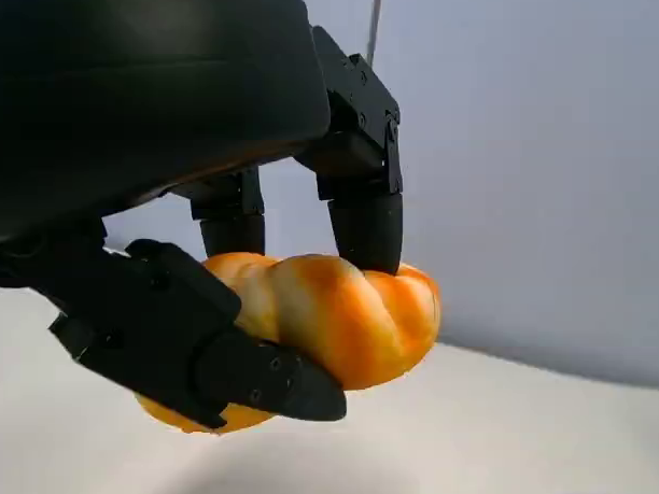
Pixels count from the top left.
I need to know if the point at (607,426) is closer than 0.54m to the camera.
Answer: Yes.
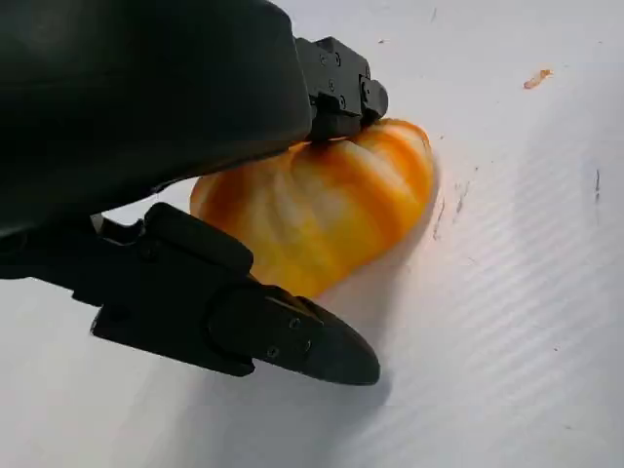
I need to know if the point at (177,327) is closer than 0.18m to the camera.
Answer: Yes.
